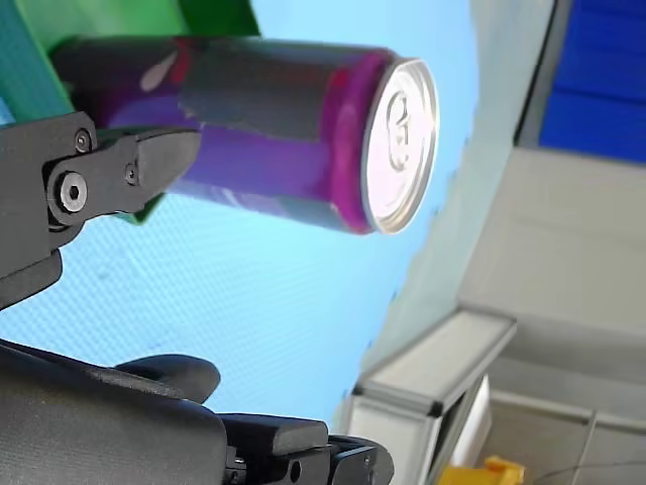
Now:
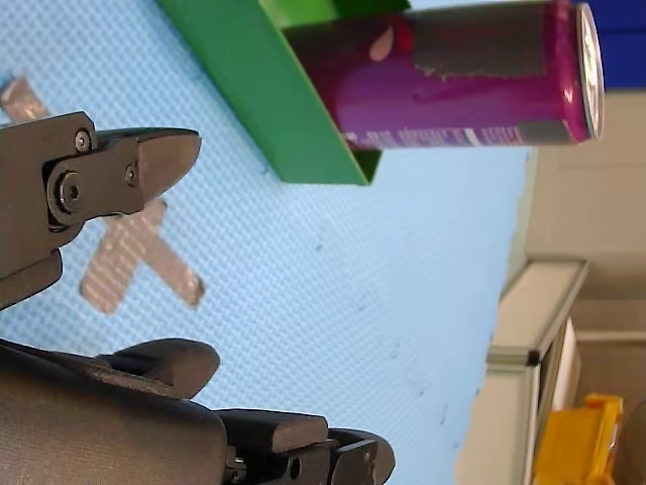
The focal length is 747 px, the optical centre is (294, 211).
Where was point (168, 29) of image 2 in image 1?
out of view
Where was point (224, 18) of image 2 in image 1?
out of view
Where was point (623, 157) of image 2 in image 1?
[579, 225]
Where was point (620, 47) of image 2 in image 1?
[602, 115]
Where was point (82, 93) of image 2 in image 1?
out of view
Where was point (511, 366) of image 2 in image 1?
[416, 409]
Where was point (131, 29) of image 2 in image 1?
out of view
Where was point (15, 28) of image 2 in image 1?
out of view
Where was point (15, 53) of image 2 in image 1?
out of view
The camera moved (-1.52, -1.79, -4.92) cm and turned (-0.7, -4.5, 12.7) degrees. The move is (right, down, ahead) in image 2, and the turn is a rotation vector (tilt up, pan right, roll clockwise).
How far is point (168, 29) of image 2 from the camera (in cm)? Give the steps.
Match in image 1: out of view, so can't triangulate
Estimated depth ≈ 26.1 cm
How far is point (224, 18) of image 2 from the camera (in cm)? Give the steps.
Match in image 1: out of view, so can't triangulate
Estimated depth ≈ 25.2 cm
